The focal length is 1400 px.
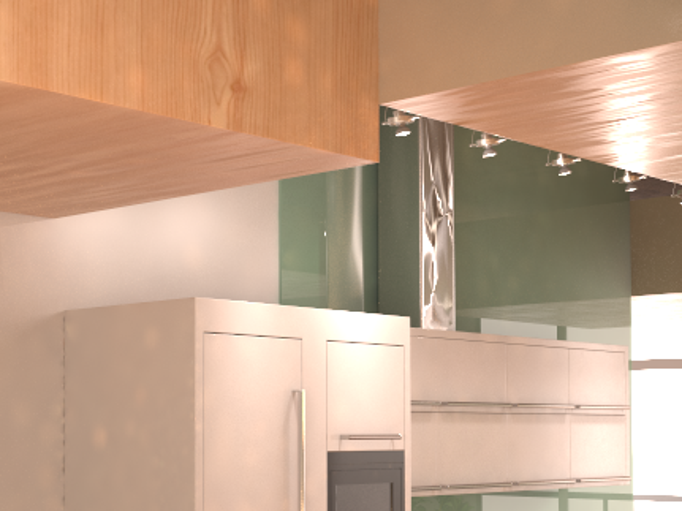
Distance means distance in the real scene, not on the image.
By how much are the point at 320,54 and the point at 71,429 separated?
189 cm

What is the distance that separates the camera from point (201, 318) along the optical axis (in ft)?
15.7

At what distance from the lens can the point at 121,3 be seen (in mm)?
3500

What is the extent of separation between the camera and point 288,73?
3.95 meters

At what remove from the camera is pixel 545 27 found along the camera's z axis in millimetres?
3879

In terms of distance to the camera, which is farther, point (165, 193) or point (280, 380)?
point (280, 380)

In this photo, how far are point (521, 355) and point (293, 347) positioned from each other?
2.00 metres

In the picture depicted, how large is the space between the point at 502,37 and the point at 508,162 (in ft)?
11.9

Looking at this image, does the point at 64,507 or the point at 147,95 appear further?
the point at 64,507

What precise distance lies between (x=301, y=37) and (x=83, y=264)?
171cm

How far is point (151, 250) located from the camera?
5593 mm

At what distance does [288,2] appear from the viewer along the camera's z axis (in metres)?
3.97

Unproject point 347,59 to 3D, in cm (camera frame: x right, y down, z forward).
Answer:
(2, -57, 415)

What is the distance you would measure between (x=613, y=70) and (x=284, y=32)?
904 millimetres

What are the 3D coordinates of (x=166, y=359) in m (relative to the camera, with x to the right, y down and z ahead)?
(-0.61, 0.36, 4.84)

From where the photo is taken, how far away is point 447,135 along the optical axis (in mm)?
6654

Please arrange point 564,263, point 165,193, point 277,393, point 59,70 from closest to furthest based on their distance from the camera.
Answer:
1. point 59,70
2. point 165,193
3. point 277,393
4. point 564,263

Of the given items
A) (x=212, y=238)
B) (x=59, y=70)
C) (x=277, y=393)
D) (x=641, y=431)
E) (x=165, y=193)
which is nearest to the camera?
(x=59, y=70)

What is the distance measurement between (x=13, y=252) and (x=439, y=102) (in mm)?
1776

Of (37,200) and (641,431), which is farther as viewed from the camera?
(641,431)

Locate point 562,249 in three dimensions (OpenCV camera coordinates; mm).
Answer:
(1230, -29, 7889)

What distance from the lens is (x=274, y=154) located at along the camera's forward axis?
4.08 m

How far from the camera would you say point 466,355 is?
647cm
